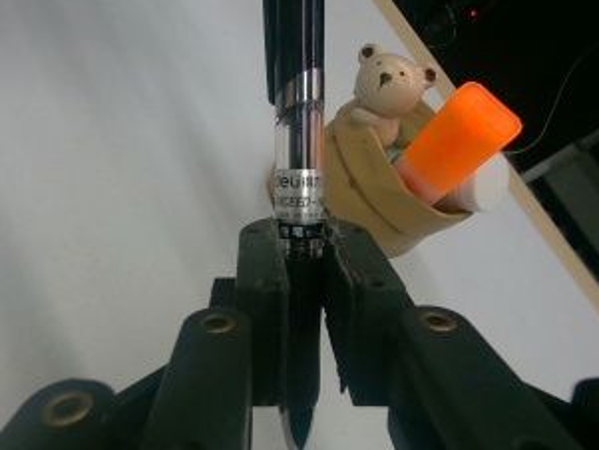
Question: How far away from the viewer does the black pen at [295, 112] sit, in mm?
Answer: Its depth is about 89mm.

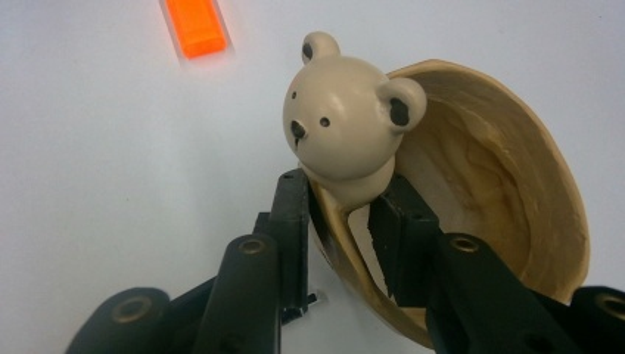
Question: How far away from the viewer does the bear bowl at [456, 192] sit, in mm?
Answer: Its depth is about 118mm.

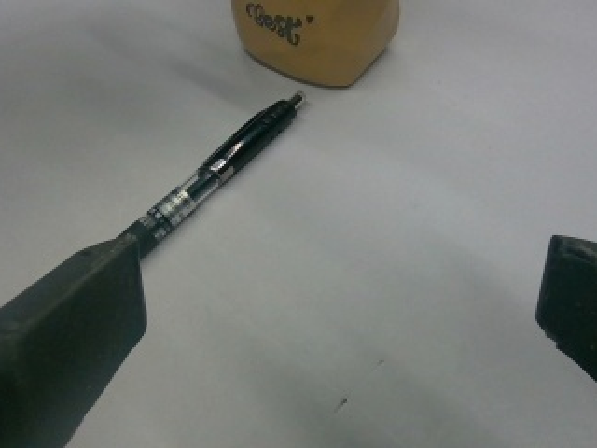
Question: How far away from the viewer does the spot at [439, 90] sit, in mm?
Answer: Its depth is about 200mm.

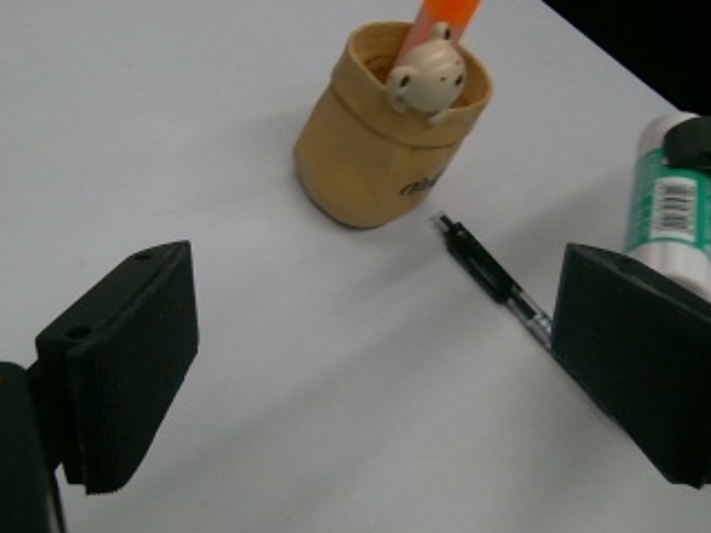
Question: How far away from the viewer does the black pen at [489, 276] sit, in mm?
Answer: Its depth is about 260mm.

